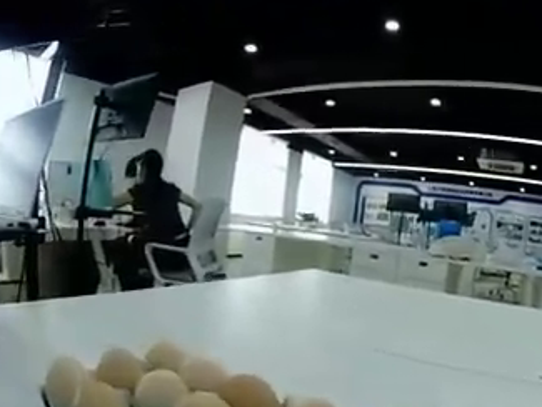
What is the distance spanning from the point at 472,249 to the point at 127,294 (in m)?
2.959

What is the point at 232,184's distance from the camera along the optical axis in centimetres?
517.2

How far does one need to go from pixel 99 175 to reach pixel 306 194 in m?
4.349

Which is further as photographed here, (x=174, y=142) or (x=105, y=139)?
(x=174, y=142)

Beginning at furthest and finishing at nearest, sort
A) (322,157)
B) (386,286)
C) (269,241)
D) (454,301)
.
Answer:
1. (322,157)
2. (269,241)
3. (386,286)
4. (454,301)

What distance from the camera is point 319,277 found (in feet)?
3.345

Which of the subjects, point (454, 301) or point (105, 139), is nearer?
point (454, 301)

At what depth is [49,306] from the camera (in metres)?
0.475

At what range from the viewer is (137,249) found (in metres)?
2.410

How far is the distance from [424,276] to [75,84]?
4978 millimetres

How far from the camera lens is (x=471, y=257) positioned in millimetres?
2712

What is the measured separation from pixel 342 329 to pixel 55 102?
2.338 feet

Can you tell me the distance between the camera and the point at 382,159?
579.8 centimetres

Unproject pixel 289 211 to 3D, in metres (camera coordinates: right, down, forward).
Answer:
(0.292, 0.120, 5.637)

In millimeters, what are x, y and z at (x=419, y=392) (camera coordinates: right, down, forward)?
(155, 203, 314)

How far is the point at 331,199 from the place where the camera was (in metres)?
5.845

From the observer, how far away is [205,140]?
15.236ft

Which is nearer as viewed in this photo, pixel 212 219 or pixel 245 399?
pixel 245 399

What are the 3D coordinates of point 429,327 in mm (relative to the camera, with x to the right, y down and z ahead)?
(284, 223, 562)

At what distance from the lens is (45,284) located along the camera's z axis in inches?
72.49

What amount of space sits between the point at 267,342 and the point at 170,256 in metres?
1.951

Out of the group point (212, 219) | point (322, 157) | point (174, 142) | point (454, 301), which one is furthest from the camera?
point (322, 157)

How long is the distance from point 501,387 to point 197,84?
513.7 cm
